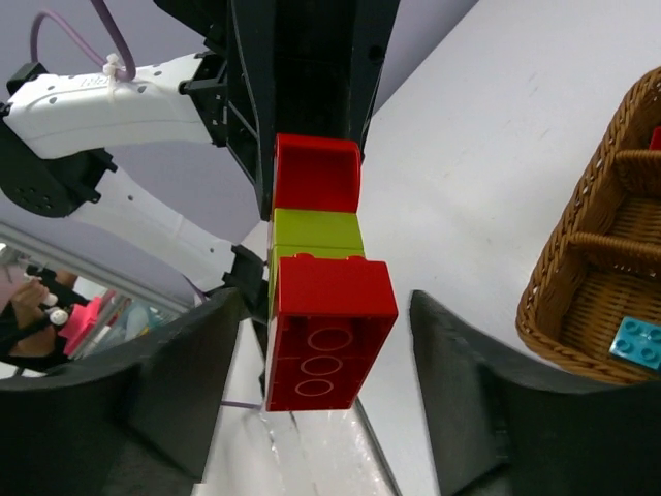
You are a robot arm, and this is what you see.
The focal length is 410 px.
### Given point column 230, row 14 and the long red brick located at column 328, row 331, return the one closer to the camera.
the long red brick located at column 328, row 331

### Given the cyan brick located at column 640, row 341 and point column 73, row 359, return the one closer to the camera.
the cyan brick located at column 640, row 341

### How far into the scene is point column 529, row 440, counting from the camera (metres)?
I'd estimate 0.056 metres.

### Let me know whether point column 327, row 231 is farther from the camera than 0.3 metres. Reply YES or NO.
NO

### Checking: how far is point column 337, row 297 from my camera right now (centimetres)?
10.8 centimetres or so.

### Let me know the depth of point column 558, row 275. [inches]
About 13.6 inches.

